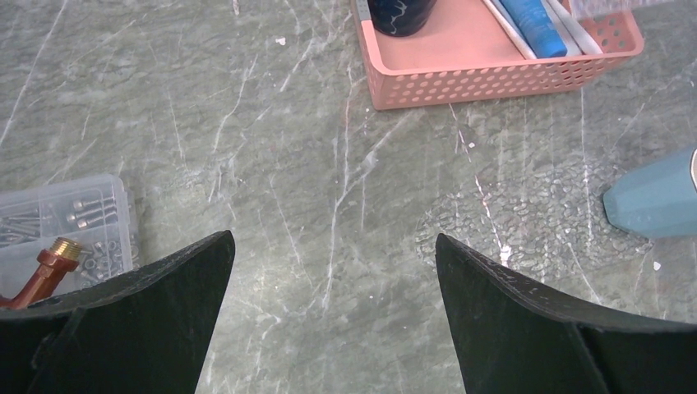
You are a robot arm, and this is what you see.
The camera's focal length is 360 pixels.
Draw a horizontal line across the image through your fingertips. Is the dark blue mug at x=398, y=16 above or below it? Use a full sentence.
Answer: The dark blue mug at x=398, y=16 appears above the fingertips in the image.
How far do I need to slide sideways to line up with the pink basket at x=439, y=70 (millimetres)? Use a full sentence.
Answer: To be in line with the pink basket at x=439, y=70, the fingertips should slide 91 mm to the right.
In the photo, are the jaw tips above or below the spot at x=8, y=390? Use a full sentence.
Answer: The jaw tips appear above the spot at x=8, y=390 in the photo.
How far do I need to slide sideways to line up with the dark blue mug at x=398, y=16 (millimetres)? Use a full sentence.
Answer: To be in line with the dark blue mug at x=398, y=16, the fingertips should slide 62 mm to the right.
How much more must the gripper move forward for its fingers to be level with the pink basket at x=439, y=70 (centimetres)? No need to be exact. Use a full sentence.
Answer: The pink basket at x=439, y=70 lies ahead of the gripper tips, along the gripper axis, by 23 cm.
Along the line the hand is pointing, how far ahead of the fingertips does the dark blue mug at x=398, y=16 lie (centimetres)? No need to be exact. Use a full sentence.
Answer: Ignoring sideways offset, the dark blue mug at x=398, y=16 is ahead of the fingertips along the approach axis by 35 cm.
